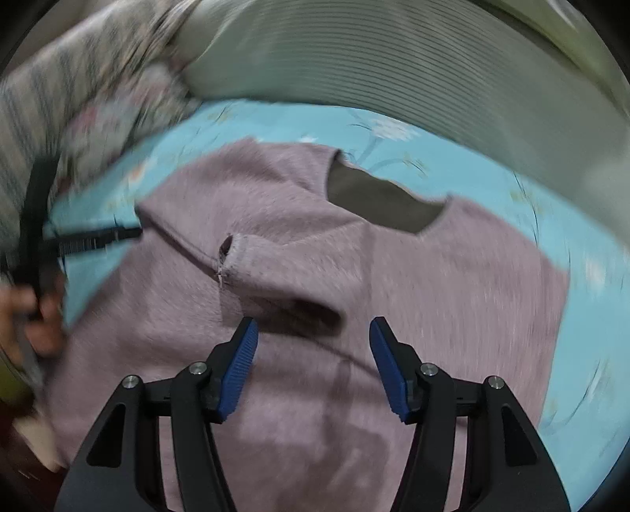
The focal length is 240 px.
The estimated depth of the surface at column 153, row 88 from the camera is 39 cm.
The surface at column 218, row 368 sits 8 cm from the camera.
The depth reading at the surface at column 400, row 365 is 8 cm.
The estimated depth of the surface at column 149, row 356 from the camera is 17 cm.
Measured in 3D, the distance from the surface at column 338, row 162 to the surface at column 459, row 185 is 20 cm.
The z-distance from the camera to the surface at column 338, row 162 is 31 cm.
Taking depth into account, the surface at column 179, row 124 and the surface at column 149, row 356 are 57 cm apart.
